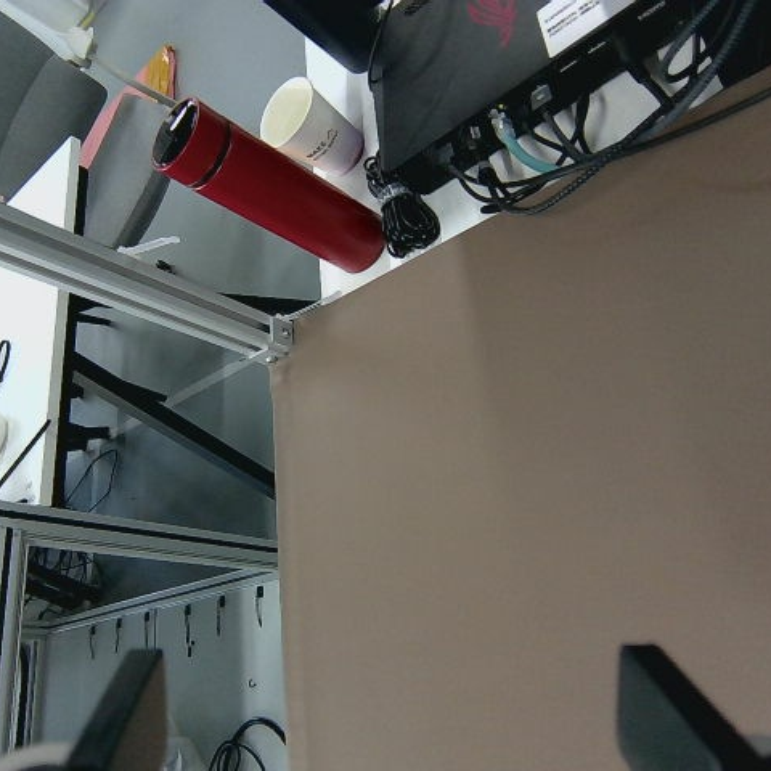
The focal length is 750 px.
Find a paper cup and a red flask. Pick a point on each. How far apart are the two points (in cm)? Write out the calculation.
Paper cup: at (307, 124), depth ≈ 75.3 cm
Red flask: at (272, 187), depth ≈ 66.9 cm
Gap across the image ≈ 9.1 cm
Depth gap = 75.3 - 66.9 = 8.4 cm
Straight-line distance = √(gap across the image² + depth gap²) = √(9.1² + 8.4²) = 12.4 cm
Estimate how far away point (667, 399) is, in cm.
44.9
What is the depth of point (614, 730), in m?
0.43
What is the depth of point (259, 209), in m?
0.68
